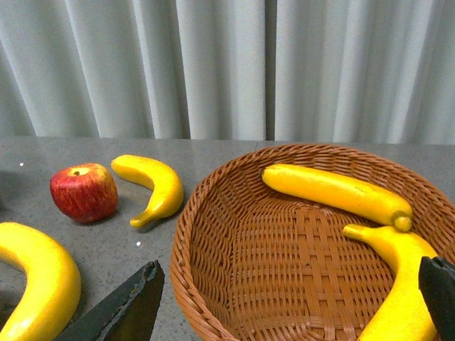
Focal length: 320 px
For alignment with the larger banana seen at (352, 195), the direction of travel is right.
The gap from the gripper tips to the small banana seen at (45, 309) is around 23 centimeters.
Looking down the gripper's axis, the fingertips are behind the red apple seen at (84, 189) by 24 centimeters.
Looking through the wrist camera, the vertical separation between the gripper's forward line and the wicker basket seen at (279, 295) is 15 centimeters down.
The gripper's remaining advance to be level with the larger banana seen at (352, 195) is 24 centimeters.
